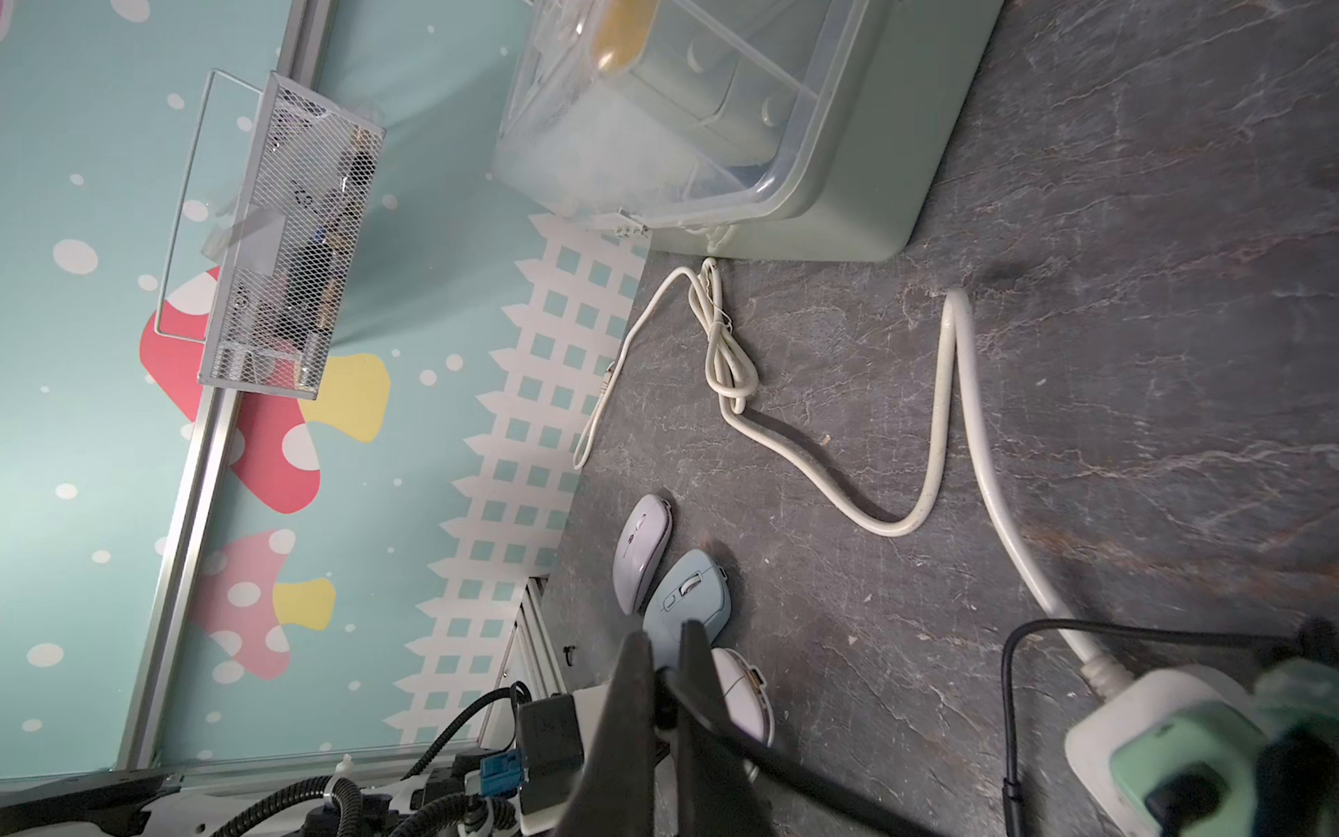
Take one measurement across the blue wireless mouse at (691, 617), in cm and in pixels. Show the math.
True size ≈ 5.7 cm
Edges: (654, 592), (716, 635)
Size in pixels = √((716 - 654)² + (635 - 592)²) = 75 px
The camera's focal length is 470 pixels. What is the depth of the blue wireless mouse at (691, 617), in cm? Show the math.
Distance from the camera = focal length × true size / size in pixels = 470 × 5.7 / 75 = 35.7 cm
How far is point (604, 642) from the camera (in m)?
0.50
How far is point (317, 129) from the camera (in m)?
0.41
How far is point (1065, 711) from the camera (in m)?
0.19
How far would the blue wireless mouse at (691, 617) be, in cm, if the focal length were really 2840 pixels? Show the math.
Distance from the camera = focal length × true size / size in pixels = 2840 × 5.7 / 75 = 215.8 cm
